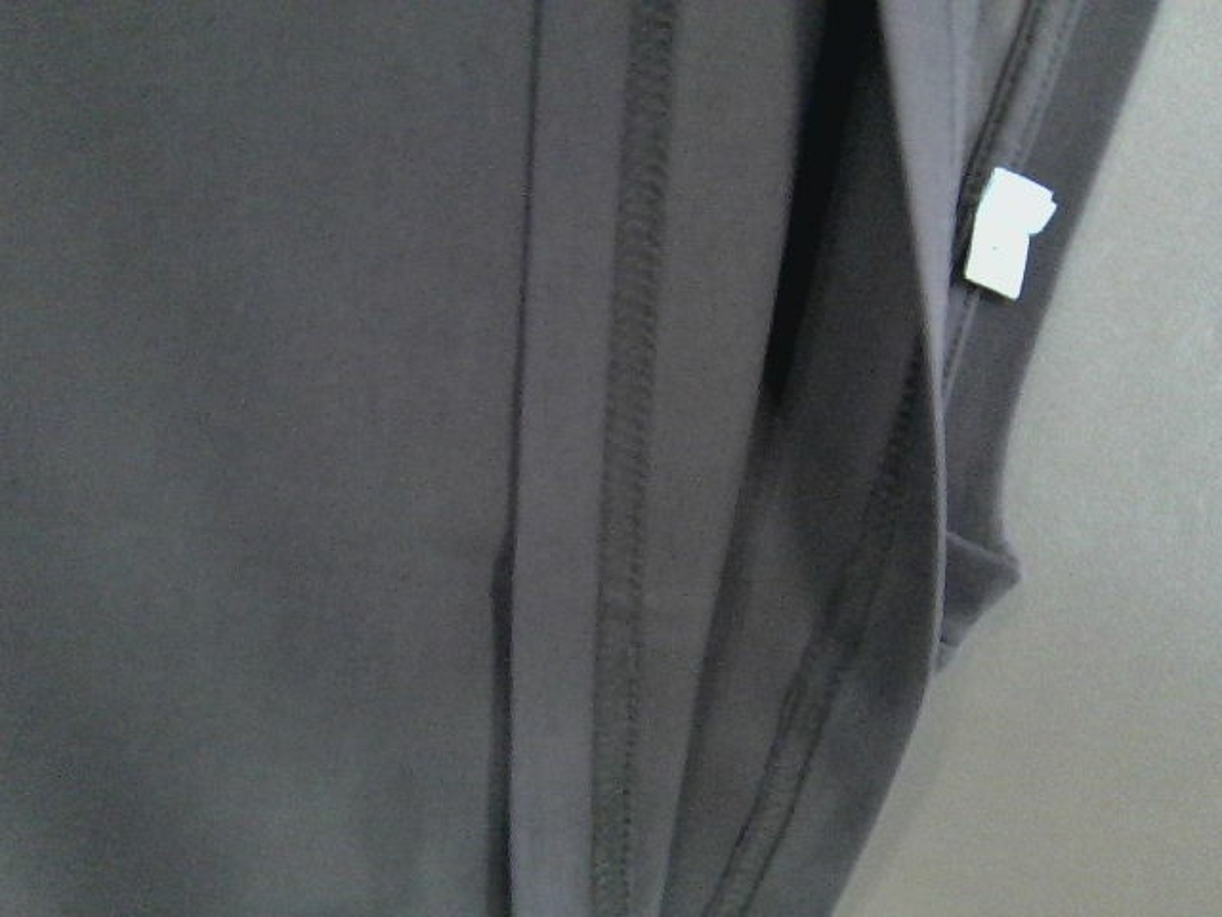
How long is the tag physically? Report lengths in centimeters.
about 2.0cm
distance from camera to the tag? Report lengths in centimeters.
about 14.8cm
